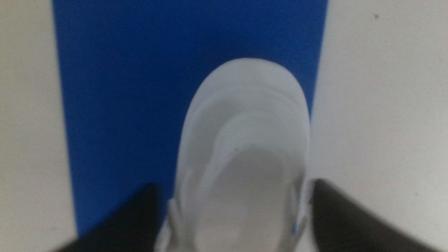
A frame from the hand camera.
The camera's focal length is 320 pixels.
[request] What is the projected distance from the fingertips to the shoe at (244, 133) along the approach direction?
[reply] 0.6 centimeters
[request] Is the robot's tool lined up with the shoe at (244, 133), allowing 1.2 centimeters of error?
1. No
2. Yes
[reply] 1.
